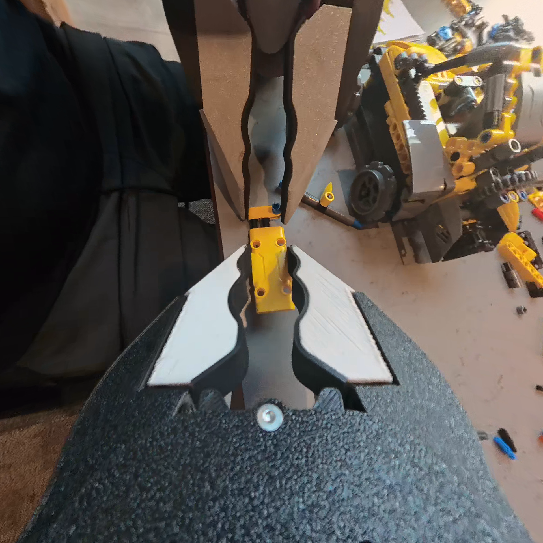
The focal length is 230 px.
What depth would a depth sensor at the camera report for the beam @ (260, 212) (m)? No need to be exact.

It's about 0.15 meters away.

how far away is the point at (317, 49) from the camera in this shot
Answer in m. No need to be exact.

Around 0.10 meters.

Not the pixel distance, the real one: how far is the beam @ (260, 212) from the point at (415, 210) (m)? No need to be exact.

Somewhere around 0.10 meters.

Order the point at (449, 163) and the point at (364, 318) by distance to the camera: which is closest?

Going with the point at (364, 318).

From this vantage point, how far off is the point at (211, 366) (m)? No need to be exact.

The camera is 0.07 meters from the point at (211, 366).

What is the distance between the camera and the point at (27, 519) (m)? No need to be exact.

0.58 meters or so.

